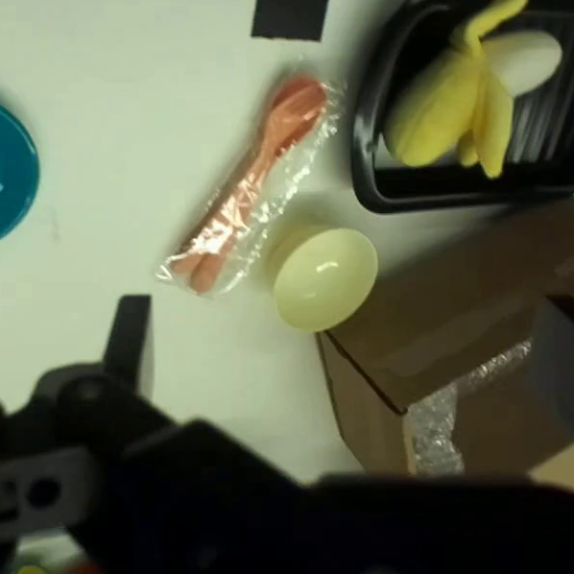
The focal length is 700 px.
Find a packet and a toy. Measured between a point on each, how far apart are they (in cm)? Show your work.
Packet: at (249, 189), depth ~ 46.4 cm
Toy: at (443, 111), depth ~ 44.4 cm
Gap in the image plane ~ 13.0 cm
Depth gap = 46.4 - 44.4 = 2.0 cm
Distance = sqrt(gap in the image plane**2 + depth gap**2) = sqrt(13.0**2 + 2.0**2) = 13.2 cm
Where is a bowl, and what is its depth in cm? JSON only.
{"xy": [325, 279], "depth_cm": 51.5}
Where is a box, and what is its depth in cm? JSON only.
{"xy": [479, 306], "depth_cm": 50.2}
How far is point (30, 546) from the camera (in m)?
0.538
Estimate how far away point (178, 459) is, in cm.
9.1
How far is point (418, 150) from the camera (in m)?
0.456
